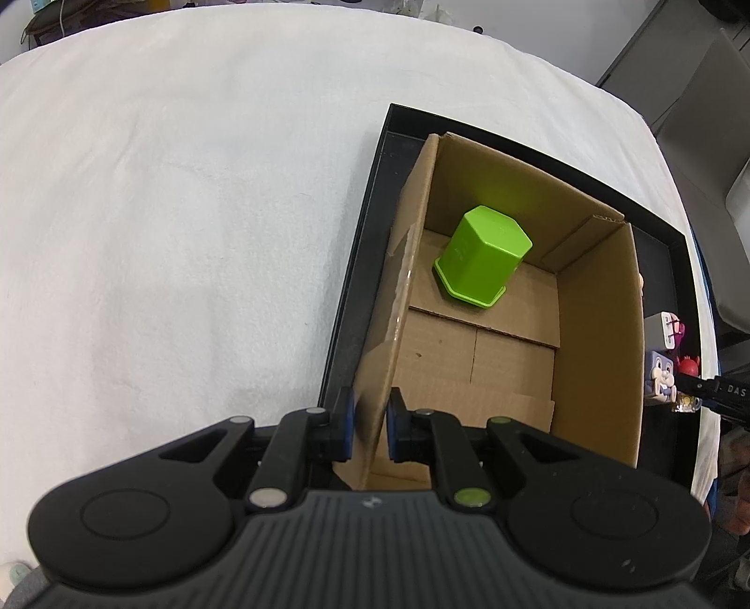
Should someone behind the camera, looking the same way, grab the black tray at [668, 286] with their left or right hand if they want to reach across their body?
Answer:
left
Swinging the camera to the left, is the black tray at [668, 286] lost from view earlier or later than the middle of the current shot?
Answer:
earlier
